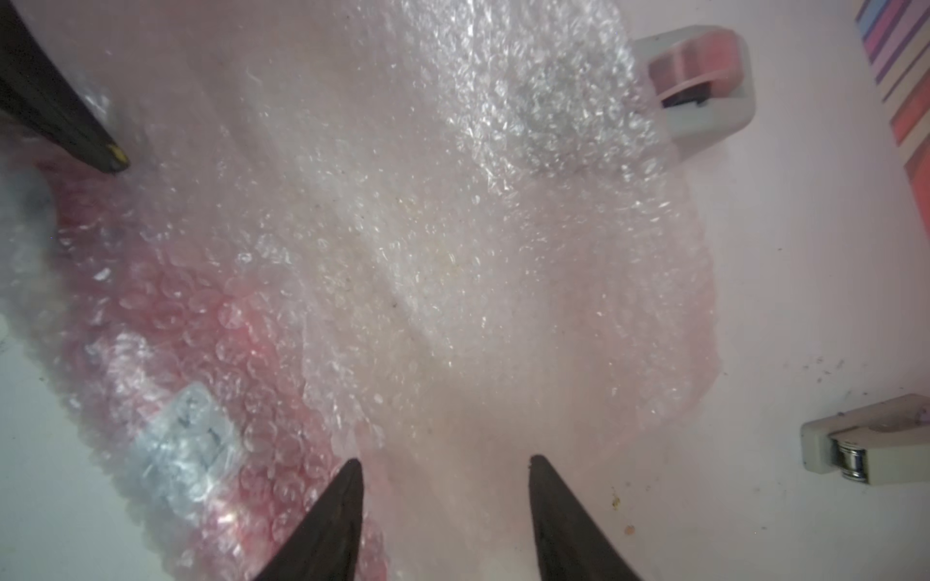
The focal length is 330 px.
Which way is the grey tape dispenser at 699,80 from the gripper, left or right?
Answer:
right
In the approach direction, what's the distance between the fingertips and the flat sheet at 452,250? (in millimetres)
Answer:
Roughly 108 millimetres.
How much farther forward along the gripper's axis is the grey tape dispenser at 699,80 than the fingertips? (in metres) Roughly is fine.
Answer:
0.13 metres.
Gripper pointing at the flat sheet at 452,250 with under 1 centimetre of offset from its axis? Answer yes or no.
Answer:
no
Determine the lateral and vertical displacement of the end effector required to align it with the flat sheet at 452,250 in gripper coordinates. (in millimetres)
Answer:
Left 1 millimetre, then up 26 millimetres.
